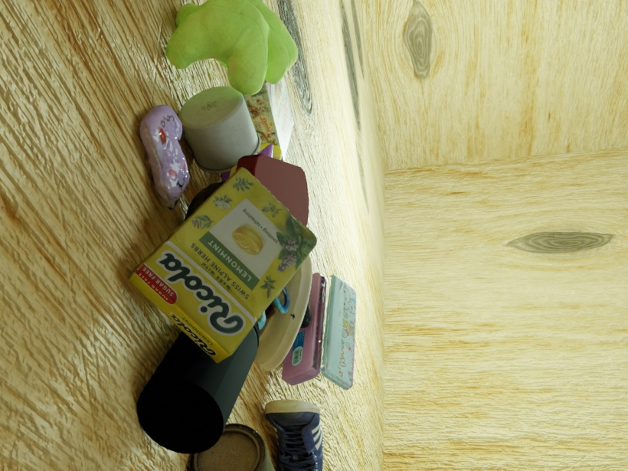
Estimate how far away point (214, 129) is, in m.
0.809
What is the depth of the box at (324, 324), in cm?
123.0
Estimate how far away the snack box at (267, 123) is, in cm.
117.6
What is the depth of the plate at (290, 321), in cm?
101.1
